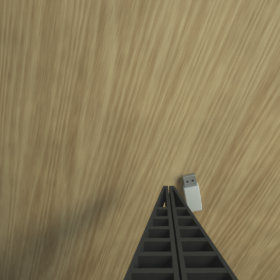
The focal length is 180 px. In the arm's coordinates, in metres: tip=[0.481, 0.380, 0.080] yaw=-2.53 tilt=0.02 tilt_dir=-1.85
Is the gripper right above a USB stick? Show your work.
USB stick: pixel (192, 192)
Where the gripper would land: (163, 161)
Offset right in the picture ≈ 0.027 m
Offset up in the picture ≈ -0.028 m
Picture right, in the arm's axes = (cos(yaw), sin(yaw)) = (cos(-2.53), sin(-2.53)) = (-0.819, -0.574)
Picture up, in the arm's axes = (-sin(yaw), cos(yaw)) = (0.574, -0.819)
Move = offset right × picture right + offset up × picture up = 0.027 × (-0.819, -0.574) + (-0.028) × (0.574, -0.819) = (-0.038, 0.007) m
New position = tip + move = (0.481, 0.380) + (-0.038, 0.007) = (0.443, 0.387) m
Distance to move = √((-0.038)² + 0.007²) = 0.039 m
Lined up (within 0.02 m)? 0.039 ≥ 0.02, so no
